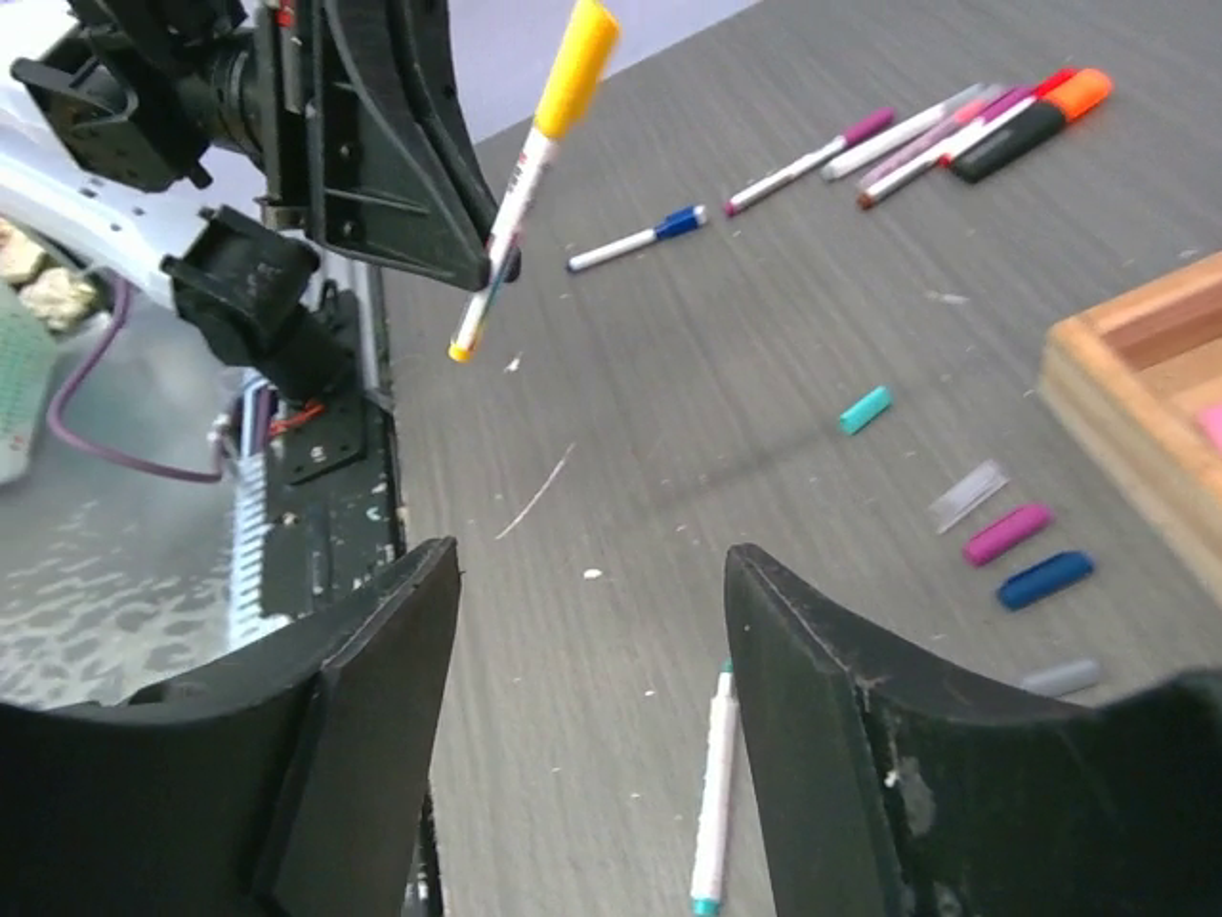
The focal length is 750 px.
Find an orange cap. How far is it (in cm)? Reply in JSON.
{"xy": [1079, 94], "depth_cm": 48.4}
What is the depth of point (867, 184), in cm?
51.5
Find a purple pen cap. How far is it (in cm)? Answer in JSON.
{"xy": [875, 123], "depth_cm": 54.7}
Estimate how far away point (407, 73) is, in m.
0.291
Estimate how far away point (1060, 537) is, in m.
0.356
